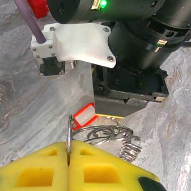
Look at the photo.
Question: Which way, and how far, should the hand shift sideways to be centered on the small spring @ (128, 149)? [centimeters]
Answer: right by 7.6

Question: Ignoring left-right and up-down, how far ahead of the fingers along the gripper's pointing direction is the small spring @ (128, 149)? [centimeters] Digits only.
Answer: 13.5

